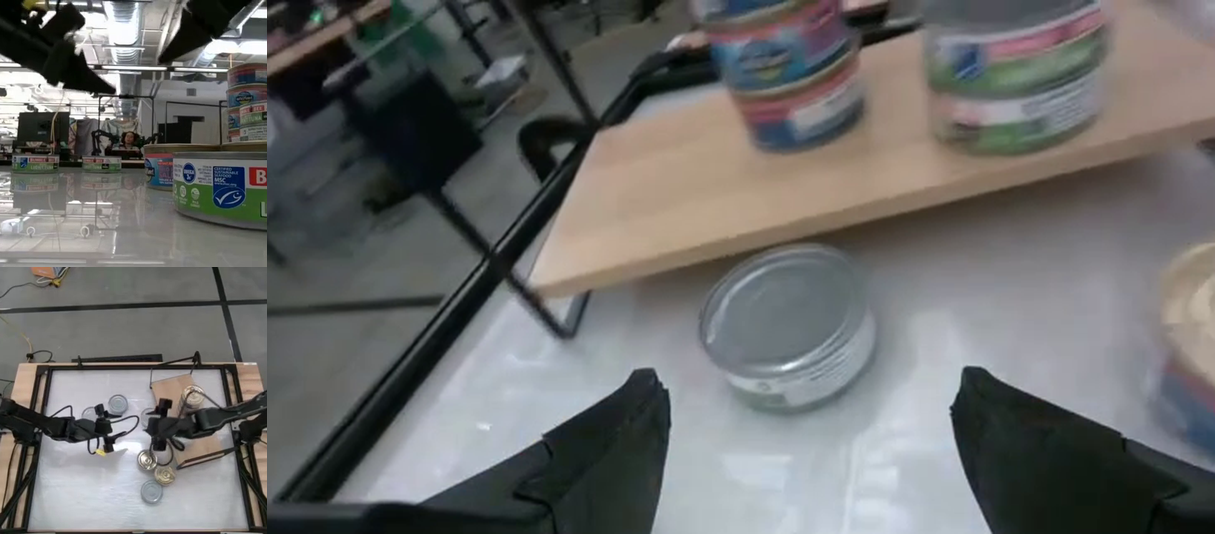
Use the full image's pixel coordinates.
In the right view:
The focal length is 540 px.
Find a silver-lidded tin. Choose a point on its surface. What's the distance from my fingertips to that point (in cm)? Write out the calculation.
Where the fingertips would meet: pixel (810, 397), depth ≈ 11.0 cm
Silver-lidded tin: pixel (785, 324), depth ≈ 26.0 cm
Ahead = object depth - fingertip depth = 26.0 - 11.0 = 15.0 cm
Right of the fingertips ≈ 0.2 cm
Down from the fingertips ≈ -0.9 cm
Straight-line distance = √(ahead² + right² + down²) = √(15.0² + 0.2² + (-0.9)²) = 15.0 cm
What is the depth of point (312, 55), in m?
2.694
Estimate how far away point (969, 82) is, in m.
0.247
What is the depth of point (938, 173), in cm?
27.7
